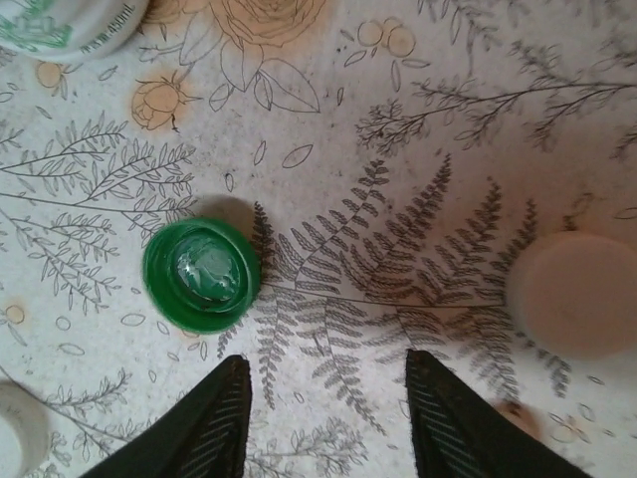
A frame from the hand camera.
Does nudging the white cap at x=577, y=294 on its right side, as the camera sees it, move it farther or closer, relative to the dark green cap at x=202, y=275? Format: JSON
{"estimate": "closer"}
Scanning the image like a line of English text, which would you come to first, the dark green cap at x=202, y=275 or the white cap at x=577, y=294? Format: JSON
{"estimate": "the dark green cap"}
